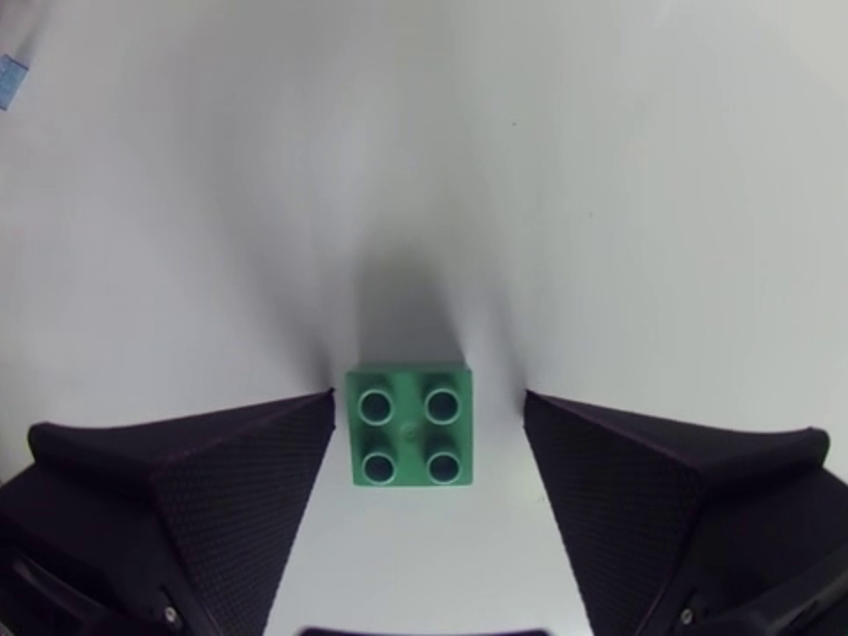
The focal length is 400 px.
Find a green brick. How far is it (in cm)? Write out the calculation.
Pixel: (410, 426)
Opposite edges: (348, 424), (472, 424)
Apparent span = 472 − 348 = 124 px
True span ≈ 3.2 cm
Depth = focal length × true span / apparent span = 400 × 3.2 / 124 = 10.3 cm
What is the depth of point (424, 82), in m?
0.120
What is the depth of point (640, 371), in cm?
11.8
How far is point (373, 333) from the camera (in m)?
0.117
